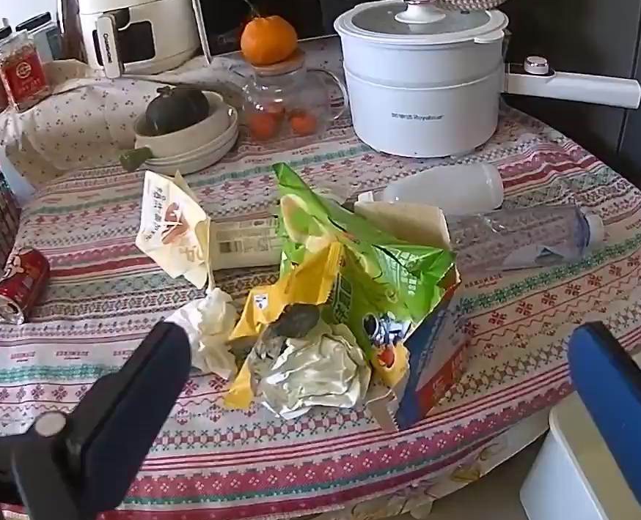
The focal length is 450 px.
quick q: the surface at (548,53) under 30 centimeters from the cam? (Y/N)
N
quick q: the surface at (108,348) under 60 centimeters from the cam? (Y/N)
Y
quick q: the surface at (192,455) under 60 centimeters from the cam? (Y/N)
Y
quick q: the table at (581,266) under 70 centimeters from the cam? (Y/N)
Y
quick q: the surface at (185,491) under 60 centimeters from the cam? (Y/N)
Y
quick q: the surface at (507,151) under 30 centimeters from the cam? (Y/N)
N
